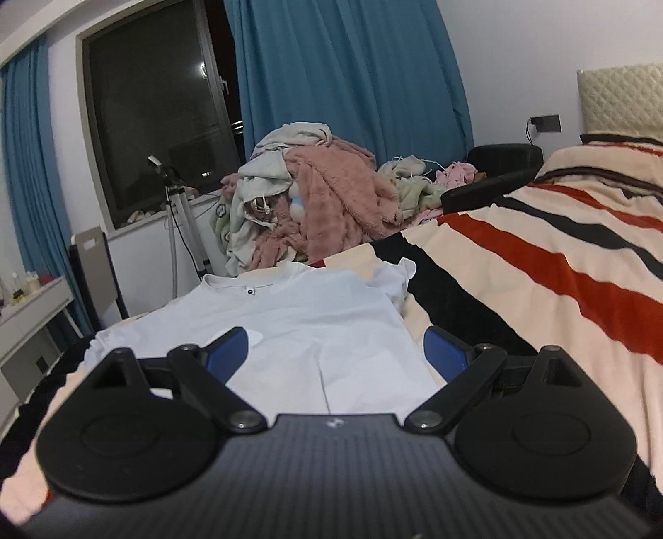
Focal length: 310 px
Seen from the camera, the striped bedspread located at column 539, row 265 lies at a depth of 0.48 metres.
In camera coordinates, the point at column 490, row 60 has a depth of 1.40 metres.
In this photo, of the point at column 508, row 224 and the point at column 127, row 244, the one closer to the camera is the point at column 508, row 224.
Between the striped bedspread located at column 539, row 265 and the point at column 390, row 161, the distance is 1.28 metres.
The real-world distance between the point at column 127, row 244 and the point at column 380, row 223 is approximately 1.50 metres.
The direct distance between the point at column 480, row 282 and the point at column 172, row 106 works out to 1.93 metres.
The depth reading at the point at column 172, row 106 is 1.56 metres.
